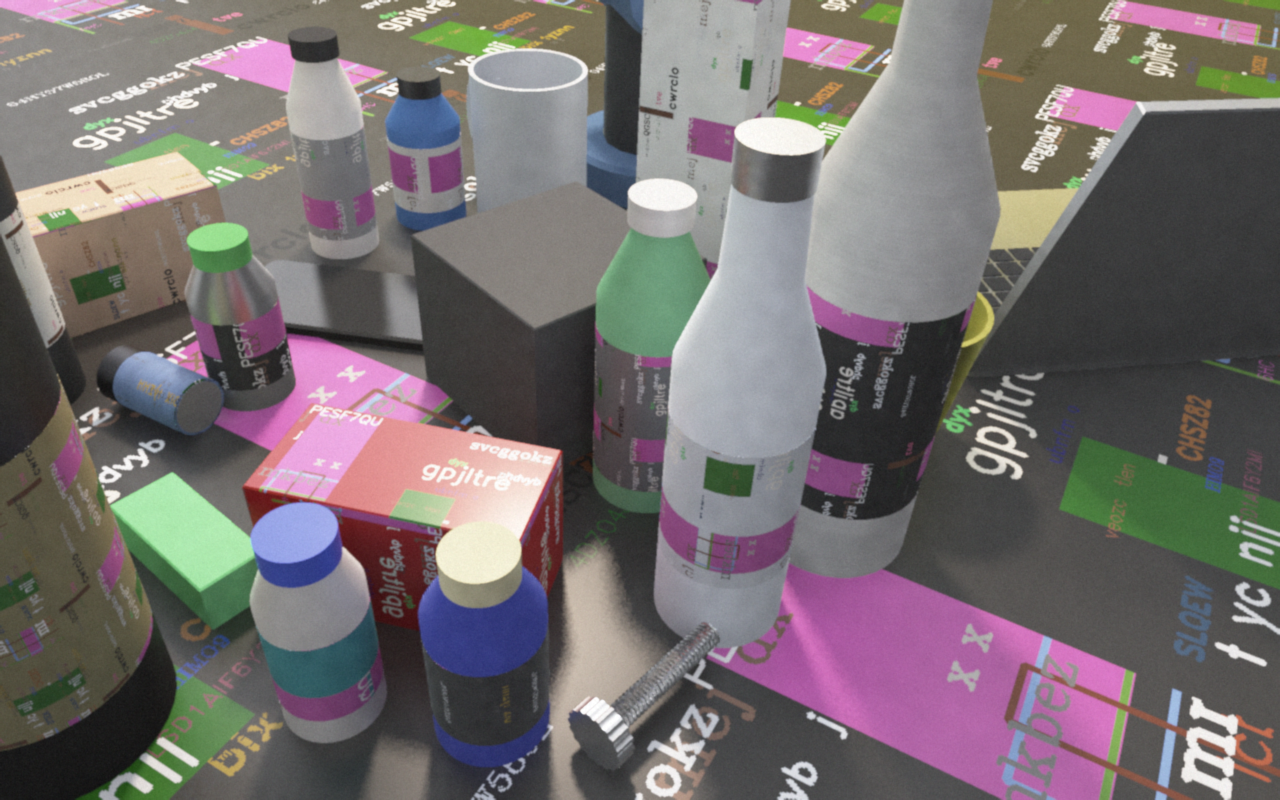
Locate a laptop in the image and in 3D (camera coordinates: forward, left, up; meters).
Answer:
(1145, 249), at (0.526, -0.270, 0.080)

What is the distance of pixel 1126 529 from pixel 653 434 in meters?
0.26

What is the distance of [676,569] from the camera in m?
0.43

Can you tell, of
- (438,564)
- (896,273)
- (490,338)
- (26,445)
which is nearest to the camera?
(26,445)

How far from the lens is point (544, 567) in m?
0.45

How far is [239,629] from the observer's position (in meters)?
0.44

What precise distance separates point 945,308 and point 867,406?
5.3 cm

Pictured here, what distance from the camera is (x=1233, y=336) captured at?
62.3cm

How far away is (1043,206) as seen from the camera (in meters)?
0.79

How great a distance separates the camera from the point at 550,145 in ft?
2.25

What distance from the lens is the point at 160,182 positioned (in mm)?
623

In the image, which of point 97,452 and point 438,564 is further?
point 97,452

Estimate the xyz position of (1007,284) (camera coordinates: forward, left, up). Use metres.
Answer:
(0.686, -0.255, 0.080)

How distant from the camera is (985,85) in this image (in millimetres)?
1029

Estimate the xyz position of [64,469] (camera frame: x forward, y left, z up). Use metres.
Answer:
(0.323, 0.188, -0.023)

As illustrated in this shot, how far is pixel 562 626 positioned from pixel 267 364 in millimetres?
234

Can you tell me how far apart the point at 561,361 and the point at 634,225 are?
0.09 m

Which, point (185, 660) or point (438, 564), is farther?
point (185, 660)
